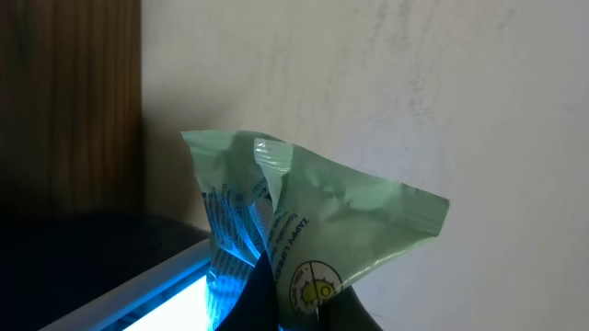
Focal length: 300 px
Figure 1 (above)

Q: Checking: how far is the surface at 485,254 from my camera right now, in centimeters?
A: About 16.3 cm.
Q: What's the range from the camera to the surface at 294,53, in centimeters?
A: About 16.1 cm.
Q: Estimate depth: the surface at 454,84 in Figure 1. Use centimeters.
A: About 14.6 cm.
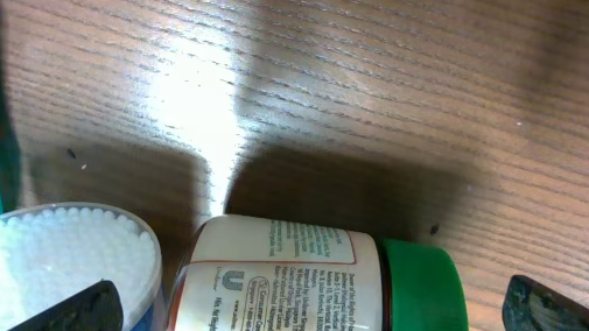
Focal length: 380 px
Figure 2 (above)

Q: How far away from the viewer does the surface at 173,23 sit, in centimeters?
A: About 12.0 cm.
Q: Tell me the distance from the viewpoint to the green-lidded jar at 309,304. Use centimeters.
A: About 10.0 cm.
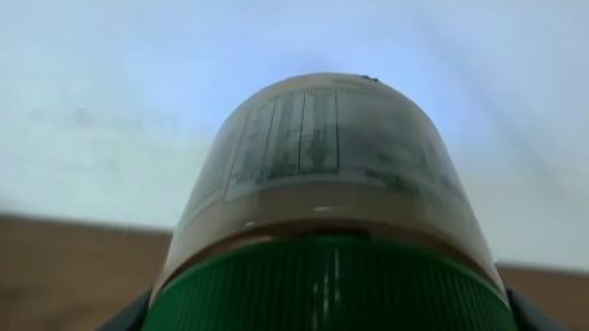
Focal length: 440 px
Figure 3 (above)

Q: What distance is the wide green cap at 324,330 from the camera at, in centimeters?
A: About 5.5 cm.
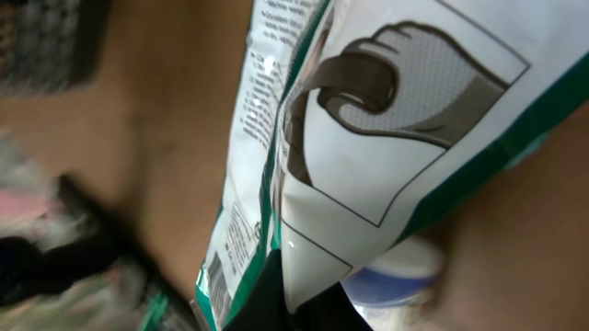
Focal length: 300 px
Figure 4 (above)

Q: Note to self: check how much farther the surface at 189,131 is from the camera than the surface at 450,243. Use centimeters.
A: About 14.2 cm.
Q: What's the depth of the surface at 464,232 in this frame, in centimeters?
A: About 23.9 cm.
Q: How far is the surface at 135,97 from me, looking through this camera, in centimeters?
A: About 43.7 cm.
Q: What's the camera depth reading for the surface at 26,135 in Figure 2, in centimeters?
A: About 14.7 cm.
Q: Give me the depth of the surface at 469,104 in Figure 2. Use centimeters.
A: About 12.2 cm.
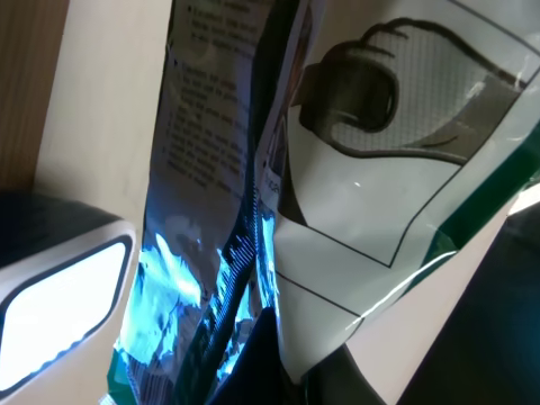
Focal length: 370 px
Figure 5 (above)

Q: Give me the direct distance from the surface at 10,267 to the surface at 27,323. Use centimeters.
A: About 3.6 cm.
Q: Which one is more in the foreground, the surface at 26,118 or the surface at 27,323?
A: The surface at 27,323.
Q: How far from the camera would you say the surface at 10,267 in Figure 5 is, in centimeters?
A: About 16.3 cm.
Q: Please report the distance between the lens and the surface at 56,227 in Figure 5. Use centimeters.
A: About 20.1 cm.
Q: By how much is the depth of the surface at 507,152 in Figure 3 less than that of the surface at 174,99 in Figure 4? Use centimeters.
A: 7.6 cm.
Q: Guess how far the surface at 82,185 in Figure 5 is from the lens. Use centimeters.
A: About 28.2 cm.
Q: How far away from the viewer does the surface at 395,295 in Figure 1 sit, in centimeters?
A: About 18.1 cm.
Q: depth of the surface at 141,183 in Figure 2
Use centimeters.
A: About 15.2 cm.
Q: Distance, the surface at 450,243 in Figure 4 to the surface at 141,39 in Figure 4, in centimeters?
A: About 45.9 cm.
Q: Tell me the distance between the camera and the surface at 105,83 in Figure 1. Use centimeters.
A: About 16.0 cm.
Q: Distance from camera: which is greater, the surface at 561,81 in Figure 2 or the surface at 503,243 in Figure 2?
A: The surface at 503,243 in Figure 2.
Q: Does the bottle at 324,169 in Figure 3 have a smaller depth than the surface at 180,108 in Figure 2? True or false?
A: True.
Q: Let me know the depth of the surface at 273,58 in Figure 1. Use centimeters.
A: About 16.4 cm.
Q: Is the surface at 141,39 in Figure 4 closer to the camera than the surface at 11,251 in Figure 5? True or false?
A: False.
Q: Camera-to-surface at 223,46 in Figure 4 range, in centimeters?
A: About 35.0 cm.
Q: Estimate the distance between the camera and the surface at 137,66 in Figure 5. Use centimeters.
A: About 25.3 cm.
